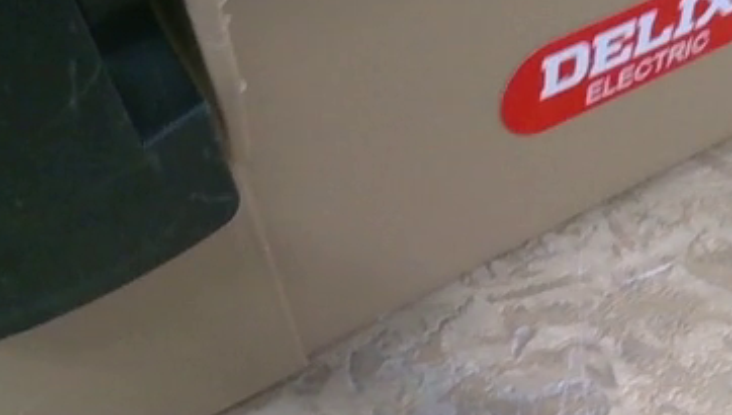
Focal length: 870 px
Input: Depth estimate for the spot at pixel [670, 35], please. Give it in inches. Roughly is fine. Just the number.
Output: 8
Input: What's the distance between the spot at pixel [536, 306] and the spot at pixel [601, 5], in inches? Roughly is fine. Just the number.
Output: 3
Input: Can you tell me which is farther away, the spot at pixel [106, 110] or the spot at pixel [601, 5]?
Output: spot at pixel [601, 5]
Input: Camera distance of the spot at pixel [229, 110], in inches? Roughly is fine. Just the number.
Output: 5
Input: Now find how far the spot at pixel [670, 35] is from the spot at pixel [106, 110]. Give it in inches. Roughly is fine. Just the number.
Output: 5
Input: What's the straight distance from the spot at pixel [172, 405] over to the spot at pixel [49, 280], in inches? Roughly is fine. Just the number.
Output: 3
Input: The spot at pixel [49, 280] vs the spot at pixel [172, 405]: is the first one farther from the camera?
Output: no
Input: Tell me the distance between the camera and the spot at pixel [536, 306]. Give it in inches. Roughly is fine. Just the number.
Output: 9
